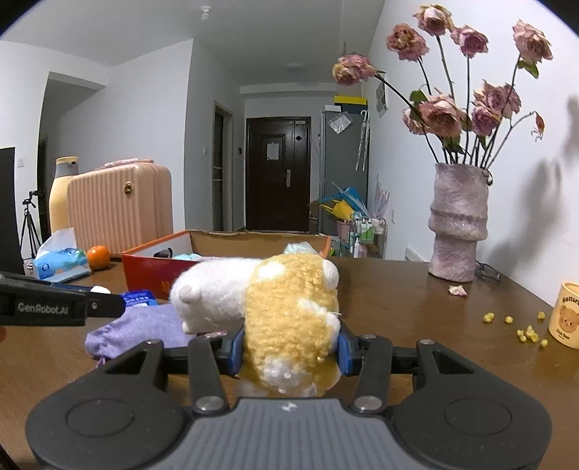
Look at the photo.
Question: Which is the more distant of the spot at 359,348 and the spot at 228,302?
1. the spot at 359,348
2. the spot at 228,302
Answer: 2

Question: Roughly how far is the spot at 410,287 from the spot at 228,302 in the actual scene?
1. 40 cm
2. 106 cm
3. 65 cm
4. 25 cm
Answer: 1

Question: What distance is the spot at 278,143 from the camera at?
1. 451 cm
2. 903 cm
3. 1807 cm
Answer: 1

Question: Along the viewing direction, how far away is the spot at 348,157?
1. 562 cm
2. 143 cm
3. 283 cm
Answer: 3

